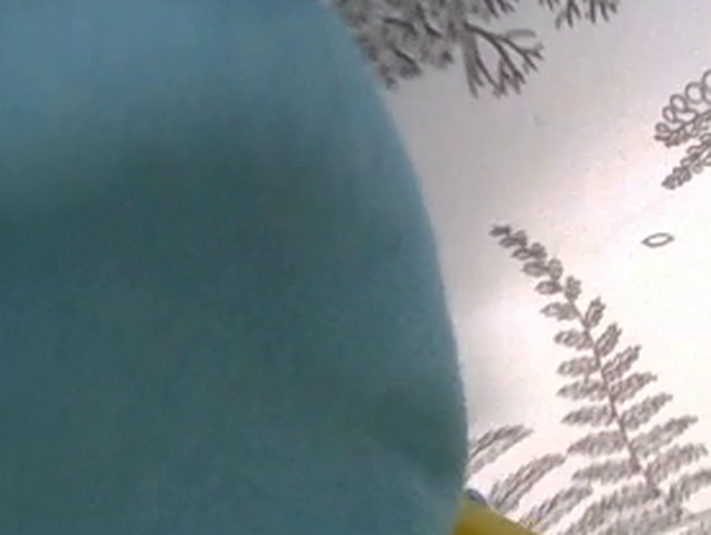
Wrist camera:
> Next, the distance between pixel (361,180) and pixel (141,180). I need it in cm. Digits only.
2.1
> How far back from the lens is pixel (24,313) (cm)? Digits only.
8.5
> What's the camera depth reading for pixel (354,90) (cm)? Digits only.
10.1
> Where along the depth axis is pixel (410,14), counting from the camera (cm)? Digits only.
10.2
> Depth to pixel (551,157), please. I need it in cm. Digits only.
10.9
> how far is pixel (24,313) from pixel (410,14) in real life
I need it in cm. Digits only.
4.8
